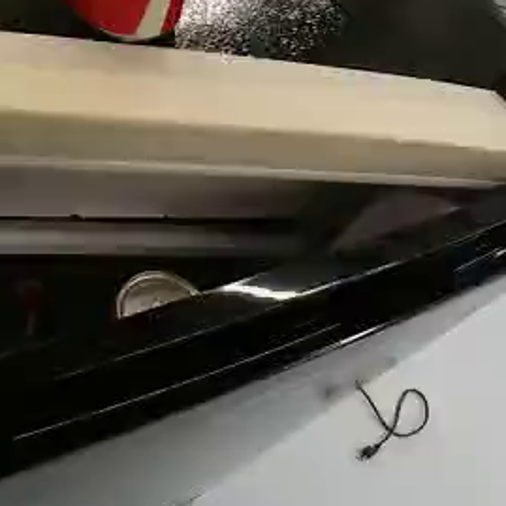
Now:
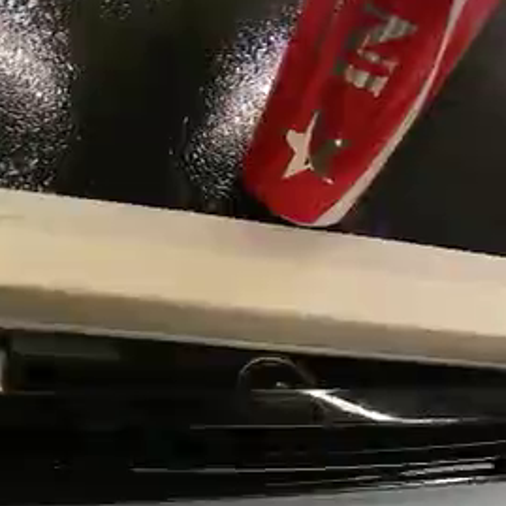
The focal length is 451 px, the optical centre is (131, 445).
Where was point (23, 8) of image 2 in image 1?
out of view
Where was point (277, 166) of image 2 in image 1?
out of view
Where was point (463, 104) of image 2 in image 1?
out of view
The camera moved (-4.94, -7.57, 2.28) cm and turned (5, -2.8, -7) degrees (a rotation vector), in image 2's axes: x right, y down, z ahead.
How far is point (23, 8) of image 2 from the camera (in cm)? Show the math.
Same point in image 1: out of view, so can't triangulate
Estimated depth ≈ 26.8 cm
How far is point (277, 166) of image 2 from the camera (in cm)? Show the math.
Same point in image 1: out of view, so can't triangulate
Estimated depth ≈ 19.4 cm
